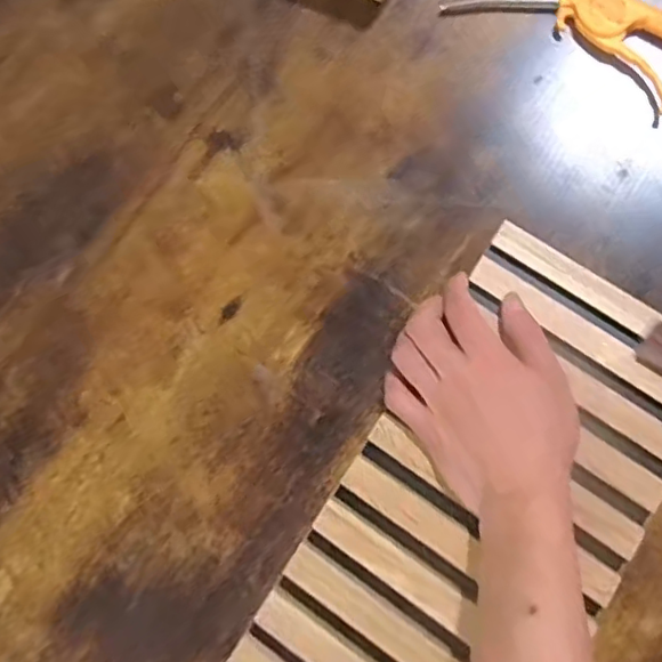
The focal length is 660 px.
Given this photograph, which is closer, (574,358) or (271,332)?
(574,358)

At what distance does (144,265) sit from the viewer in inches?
21.47

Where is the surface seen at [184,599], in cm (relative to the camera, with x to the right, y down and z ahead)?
(-8.6, 16.7, 53.7)

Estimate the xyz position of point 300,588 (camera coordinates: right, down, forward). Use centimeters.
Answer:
(-0.9, 15.5, 49.3)

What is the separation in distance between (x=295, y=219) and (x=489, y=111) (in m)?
0.17

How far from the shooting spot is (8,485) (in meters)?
0.57

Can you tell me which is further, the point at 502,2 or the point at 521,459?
the point at 502,2

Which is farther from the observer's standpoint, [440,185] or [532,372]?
[440,185]

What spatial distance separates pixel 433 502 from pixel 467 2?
0.37 meters

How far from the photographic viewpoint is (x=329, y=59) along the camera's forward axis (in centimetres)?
51.0

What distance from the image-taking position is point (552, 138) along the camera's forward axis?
18.50 inches

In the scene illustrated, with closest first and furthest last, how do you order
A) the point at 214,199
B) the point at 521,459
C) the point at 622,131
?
1. the point at 521,459
2. the point at 622,131
3. the point at 214,199

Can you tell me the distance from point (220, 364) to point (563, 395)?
0.25 m

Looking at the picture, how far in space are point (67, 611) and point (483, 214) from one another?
0.39 meters

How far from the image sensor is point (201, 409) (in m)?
0.54

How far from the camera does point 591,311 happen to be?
1.445ft

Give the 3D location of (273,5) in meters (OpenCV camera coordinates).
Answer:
(-0.050, -0.269, 0.523)

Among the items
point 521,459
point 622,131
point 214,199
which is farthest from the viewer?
point 214,199

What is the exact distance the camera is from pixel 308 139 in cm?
51.2

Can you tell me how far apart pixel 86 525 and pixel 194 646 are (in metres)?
0.11

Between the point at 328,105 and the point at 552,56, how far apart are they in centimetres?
18.4

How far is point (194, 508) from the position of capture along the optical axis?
53.7 cm

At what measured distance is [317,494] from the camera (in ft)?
1.67
